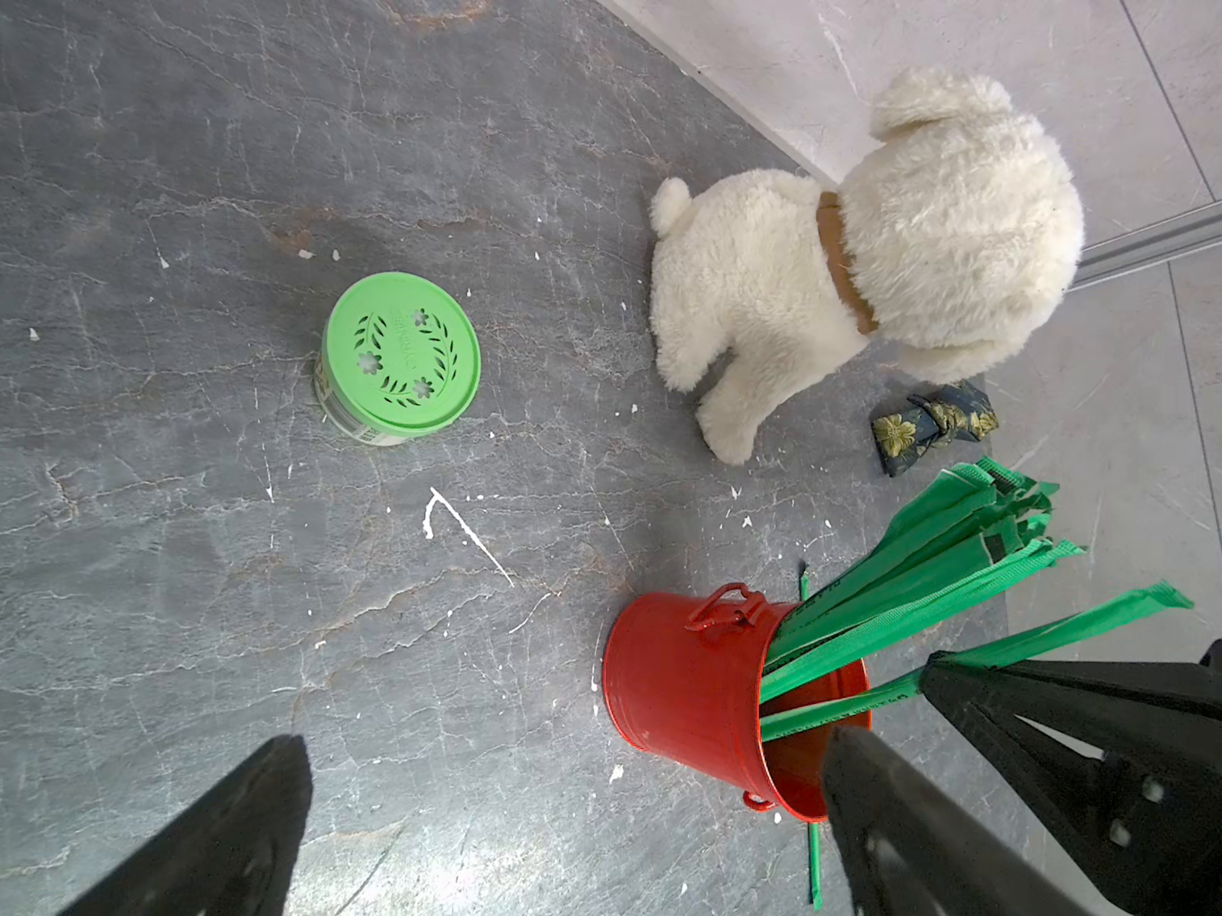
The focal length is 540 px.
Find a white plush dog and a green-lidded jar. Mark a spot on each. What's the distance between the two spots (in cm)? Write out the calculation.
White plush dog: at (949, 226), depth ≈ 27.1 cm
Green-lidded jar: at (395, 385), depth ≈ 23.1 cm
Offset in the image plane ≈ 27.6 cm
Depth offset = 27.1 − 23.1 = 4.0 cm
Straight-line distance = √(offset in the image plane² + depth offset²) = √(27.6² + 4.0²) = 27.9 cm
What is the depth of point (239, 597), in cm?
23.2
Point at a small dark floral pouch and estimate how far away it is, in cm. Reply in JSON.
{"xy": [954, 414], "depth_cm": 58.0}
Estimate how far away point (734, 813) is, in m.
0.373
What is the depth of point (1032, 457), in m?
0.743
